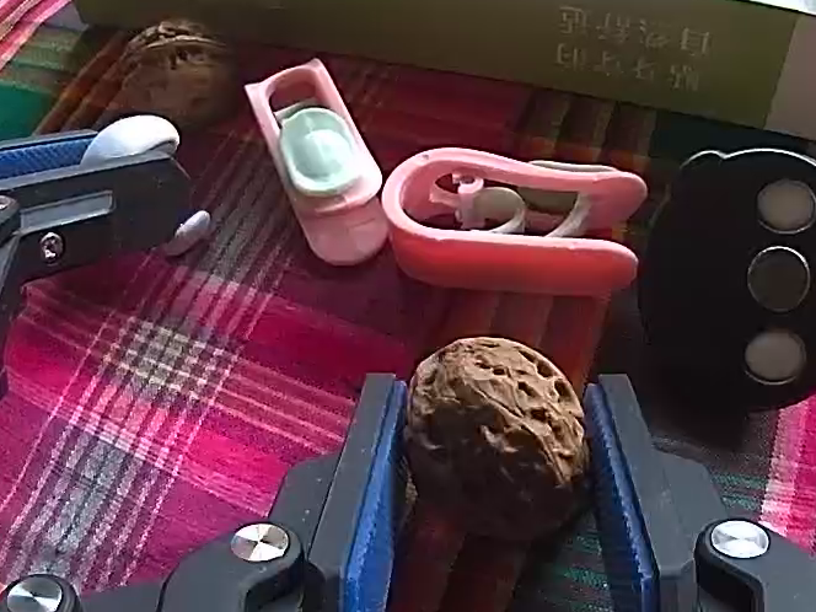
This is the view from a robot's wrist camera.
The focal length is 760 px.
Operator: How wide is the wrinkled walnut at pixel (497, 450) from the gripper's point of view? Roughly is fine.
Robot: approx. 0.03 meters
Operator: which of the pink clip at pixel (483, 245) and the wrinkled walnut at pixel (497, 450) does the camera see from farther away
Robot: the pink clip
